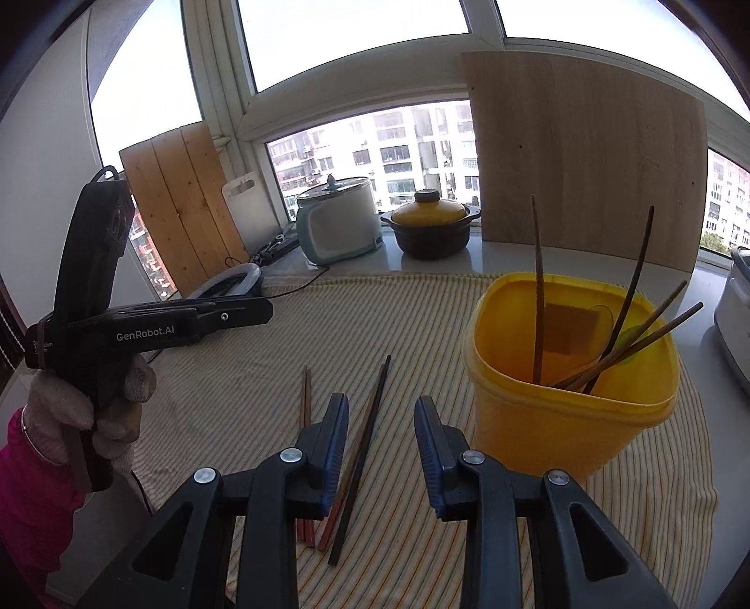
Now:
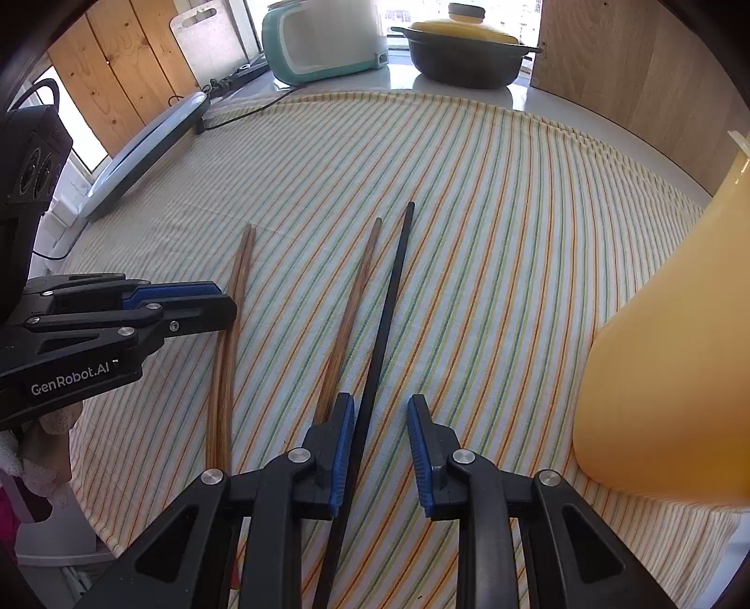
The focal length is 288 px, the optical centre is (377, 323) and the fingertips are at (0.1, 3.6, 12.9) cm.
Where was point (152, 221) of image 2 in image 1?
[237, 358]
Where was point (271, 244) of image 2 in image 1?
[321, 379]
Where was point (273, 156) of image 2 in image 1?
[316, 325]
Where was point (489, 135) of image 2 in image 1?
[443, 301]
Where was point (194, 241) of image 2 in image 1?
[273, 374]
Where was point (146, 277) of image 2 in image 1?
[241, 390]
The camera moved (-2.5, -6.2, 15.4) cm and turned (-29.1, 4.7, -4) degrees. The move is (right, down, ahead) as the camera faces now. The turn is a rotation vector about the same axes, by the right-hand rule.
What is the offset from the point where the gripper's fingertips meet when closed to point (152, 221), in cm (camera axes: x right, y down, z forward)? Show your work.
Match in image 1: (237, 358)
Lens distortion: too large to triangulate
Estimated depth: about 20.3 cm
Right of the camera: about -21.8 cm
Down from the camera: about -10.0 cm
Offset = (right, down, depth) - fingertips = (-21.8, -10.0, 20.3) - (0.1, 3.6, 12.9) = (-21.9, -13.6, 7.4) cm
Between the fingers? no
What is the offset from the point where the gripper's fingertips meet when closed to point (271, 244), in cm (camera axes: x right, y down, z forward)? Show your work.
Match in image 1: (321, 379)
Lens distortion: too large to triangulate
Estimated depth: about 17.0 cm
Right of the camera: about -6.8 cm
Down from the camera: about -5.1 cm
Offset = (right, down, depth) - fingertips = (-6.8, -5.1, 17.0) - (0.1, 3.6, 12.9) = (-6.9, -8.7, 4.1) cm
Between the fingers? no
